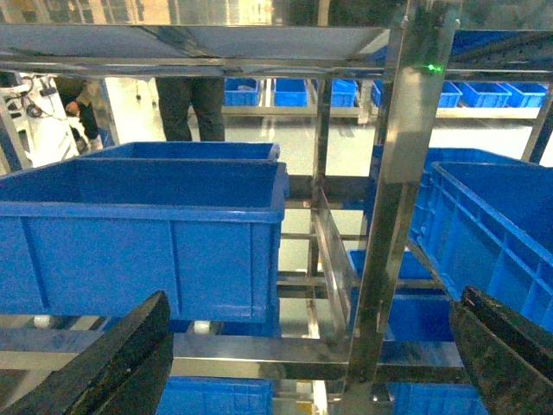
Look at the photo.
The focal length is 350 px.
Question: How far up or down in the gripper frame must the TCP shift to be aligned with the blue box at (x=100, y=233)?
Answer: Go 6.8 inches down.

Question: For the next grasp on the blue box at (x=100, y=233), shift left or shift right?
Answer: Left, no doubt.

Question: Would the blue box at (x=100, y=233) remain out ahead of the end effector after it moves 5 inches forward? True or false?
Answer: True

